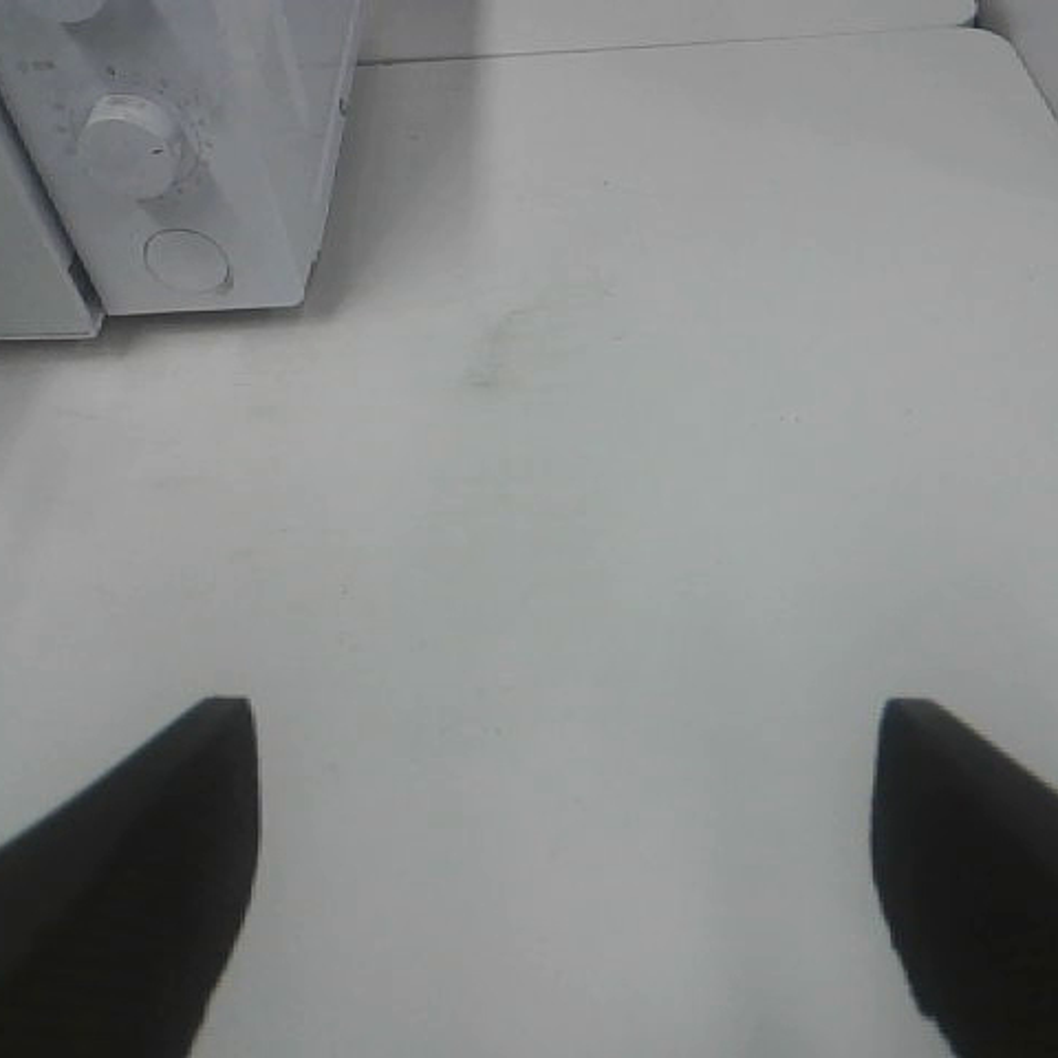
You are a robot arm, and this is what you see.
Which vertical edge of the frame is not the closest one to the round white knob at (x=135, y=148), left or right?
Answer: right
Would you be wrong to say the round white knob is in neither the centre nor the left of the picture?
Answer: yes
